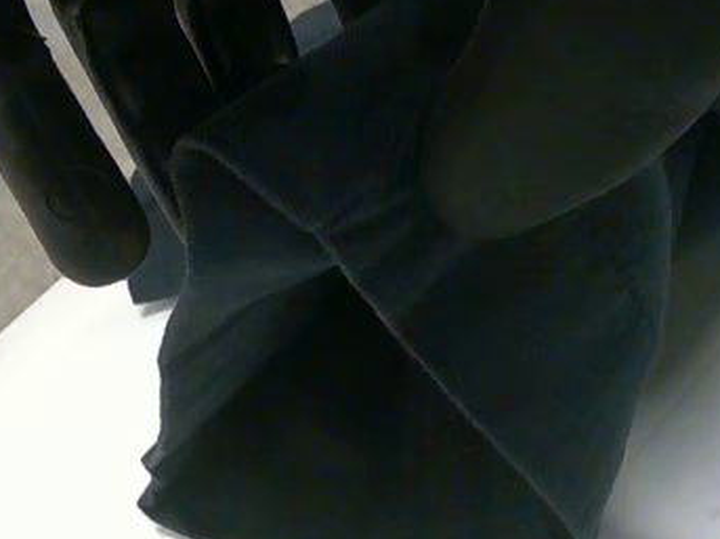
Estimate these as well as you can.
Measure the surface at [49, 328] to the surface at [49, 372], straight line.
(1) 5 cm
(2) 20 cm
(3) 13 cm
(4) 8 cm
1
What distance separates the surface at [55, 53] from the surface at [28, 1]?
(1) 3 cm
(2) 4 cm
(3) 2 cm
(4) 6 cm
2
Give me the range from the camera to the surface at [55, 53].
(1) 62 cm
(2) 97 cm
1
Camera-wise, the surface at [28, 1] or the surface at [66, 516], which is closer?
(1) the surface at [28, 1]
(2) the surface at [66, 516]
2
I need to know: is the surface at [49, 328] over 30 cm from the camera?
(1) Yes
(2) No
1
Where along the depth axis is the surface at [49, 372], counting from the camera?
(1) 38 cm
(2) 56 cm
2
